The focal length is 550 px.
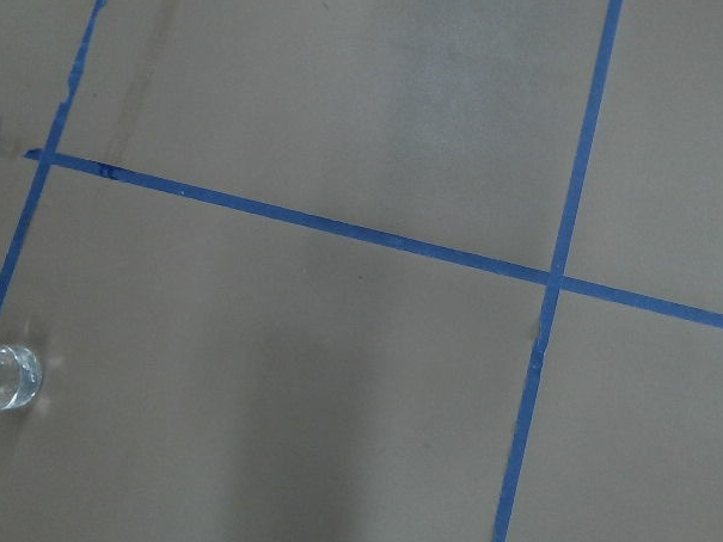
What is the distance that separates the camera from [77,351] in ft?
1.36

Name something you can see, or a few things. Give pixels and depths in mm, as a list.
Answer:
- cup (10, 380): 387 mm

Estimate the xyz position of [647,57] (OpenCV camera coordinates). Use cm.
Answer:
(22.1, -16.5, 42.4)

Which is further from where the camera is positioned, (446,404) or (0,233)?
(0,233)

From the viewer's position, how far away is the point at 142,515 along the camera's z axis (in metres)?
0.40

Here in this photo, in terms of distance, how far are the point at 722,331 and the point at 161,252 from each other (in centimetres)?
41.6

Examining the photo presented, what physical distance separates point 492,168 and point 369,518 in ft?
0.89

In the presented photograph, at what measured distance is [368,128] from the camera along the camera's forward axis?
427 mm

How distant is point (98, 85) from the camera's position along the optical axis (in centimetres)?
44.2

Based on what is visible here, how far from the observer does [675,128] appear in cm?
41.6

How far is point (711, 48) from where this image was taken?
42.3cm

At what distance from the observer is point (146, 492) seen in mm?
398

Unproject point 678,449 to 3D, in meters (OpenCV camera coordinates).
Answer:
(0.223, 0.126, 0.385)

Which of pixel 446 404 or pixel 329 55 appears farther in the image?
pixel 329 55

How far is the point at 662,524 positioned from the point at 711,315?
151 mm

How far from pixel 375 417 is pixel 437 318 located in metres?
0.09

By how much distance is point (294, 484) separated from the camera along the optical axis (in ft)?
1.29
